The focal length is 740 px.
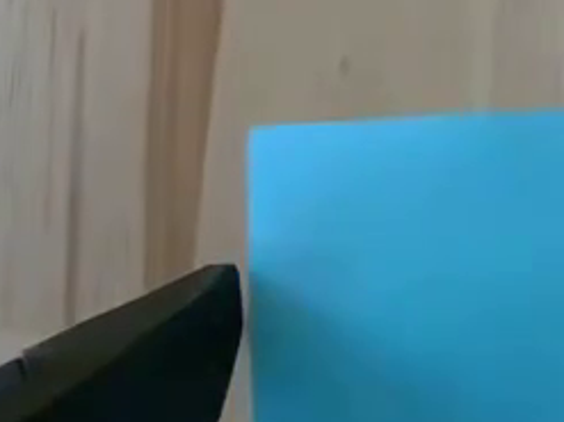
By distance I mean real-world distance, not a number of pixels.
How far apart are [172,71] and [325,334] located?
4.8cm

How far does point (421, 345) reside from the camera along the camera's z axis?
0.099 m

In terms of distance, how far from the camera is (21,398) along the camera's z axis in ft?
0.241

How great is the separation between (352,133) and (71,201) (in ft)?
0.154

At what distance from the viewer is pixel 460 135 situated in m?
0.098

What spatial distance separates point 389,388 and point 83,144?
2.39 inches

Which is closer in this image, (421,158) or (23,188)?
(421,158)

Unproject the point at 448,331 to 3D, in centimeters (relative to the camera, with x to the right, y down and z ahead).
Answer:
(2.2, 1.6, 9.8)

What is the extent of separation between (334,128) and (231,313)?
29 millimetres

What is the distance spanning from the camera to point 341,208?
10.3 cm

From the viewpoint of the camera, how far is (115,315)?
93mm

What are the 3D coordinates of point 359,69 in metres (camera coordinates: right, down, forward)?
(0.012, -0.021, 0.112)

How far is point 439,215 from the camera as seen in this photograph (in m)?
0.099

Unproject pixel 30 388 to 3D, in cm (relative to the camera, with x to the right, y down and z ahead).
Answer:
(-2.2, 1.6, 7.5)

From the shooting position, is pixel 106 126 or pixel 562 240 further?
pixel 106 126

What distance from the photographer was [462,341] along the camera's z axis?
97 millimetres

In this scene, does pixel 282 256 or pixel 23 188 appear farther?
pixel 23 188

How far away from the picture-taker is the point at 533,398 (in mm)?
95

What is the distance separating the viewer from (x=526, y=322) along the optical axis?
0.312 feet

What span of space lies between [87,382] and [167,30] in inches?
2.47

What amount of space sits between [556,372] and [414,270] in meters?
0.023
